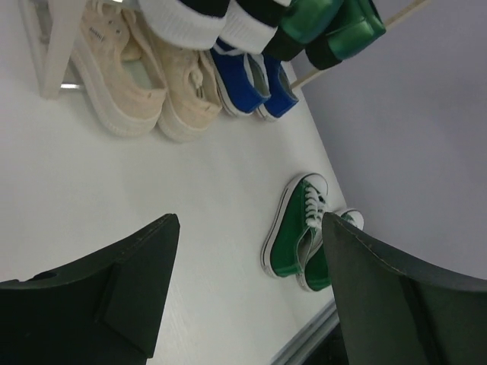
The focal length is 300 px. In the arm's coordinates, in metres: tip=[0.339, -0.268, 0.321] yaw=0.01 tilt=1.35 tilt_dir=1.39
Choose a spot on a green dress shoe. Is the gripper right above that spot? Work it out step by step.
Green dress shoe: pixel (358, 26)
Spot straight below the gripper: (98, 274)
Offset right in the picture: about 0.200 m
Offset up in the picture: about 0.312 m
Picture right, in the arm's axes = (cos(yaw), sin(yaw)) = (cos(0.01), sin(0.01)) = (1.000, 0.010)
Picture up, in the arm's axes = (-sin(yaw), cos(yaw)) = (-0.010, 1.000)
Move = offset right * picture right + offset up * picture up = 0.200 * (1.000, 0.010) + 0.312 * (-0.010, 1.000) = (0.197, 0.314) m
Goal = tip + move = (0.339, -0.268) + (0.197, 0.314) = (0.536, 0.046) m
Length of the move = sqrt(0.197^2 + 0.314^2) = 0.371 m
Lined up (within 0.02 m)? 0.371 >= 0.02, so no
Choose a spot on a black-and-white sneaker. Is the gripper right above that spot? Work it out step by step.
Black-and-white sneaker: pixel (192, 24)
Spot straight below the gripper: (98, 274)
Offset right in the picture: about -0.017 m (measured parallel to the ground, though from here the point appears right of the landing spot)
Offset up in the picture: about 0.185 m
Picture right, in the arm's axes = (cos(yaw), sin(yaw)) = (cos(0.01), sin(0.01)) = (1.000, 0.010)
Picture up, in the arm's axes = (-sin(yaw), cos(yaw)) = (-0.010, 1.000)
Move = offset right * picture right + offset up * picture up = -0.017 * (1.000, 0.010) + 0.185 * (-0.010, 1.000) = (-0.019, 0.185) m
Goal = tip + move = (0.339, -0.268) + (-0.019, 0.185) = (0.320, -0.083) m
Length of the move = sqrt((-0.019)^2 + 0.185^2) = 0.186 m
Lined up (within 0.02 m)? 0.186 >= 0.02, so no
